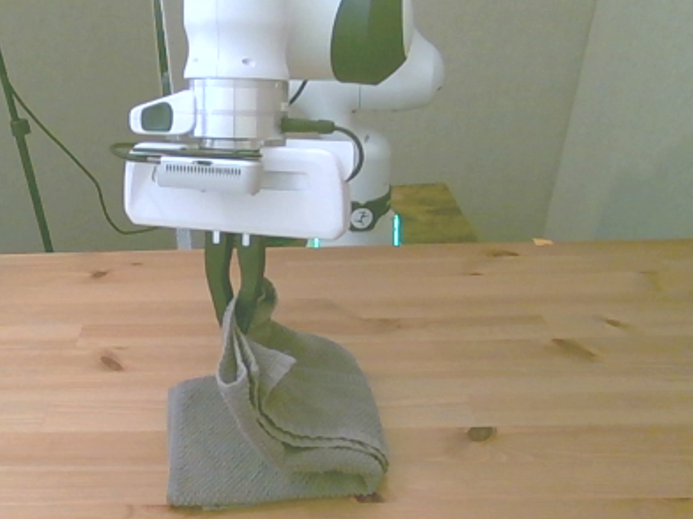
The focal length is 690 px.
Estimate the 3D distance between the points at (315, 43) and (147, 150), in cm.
17.0
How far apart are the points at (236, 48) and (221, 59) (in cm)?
1.3
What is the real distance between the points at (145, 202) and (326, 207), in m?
0.163
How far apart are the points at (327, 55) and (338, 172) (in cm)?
11.3
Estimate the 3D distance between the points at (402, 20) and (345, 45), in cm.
5.0
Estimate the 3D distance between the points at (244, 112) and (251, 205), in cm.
7.9
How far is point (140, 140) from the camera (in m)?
0.588
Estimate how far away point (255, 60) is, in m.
0.534
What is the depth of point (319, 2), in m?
0.575
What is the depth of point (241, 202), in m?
0.582
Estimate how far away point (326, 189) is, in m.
0.555
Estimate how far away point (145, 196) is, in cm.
60.9
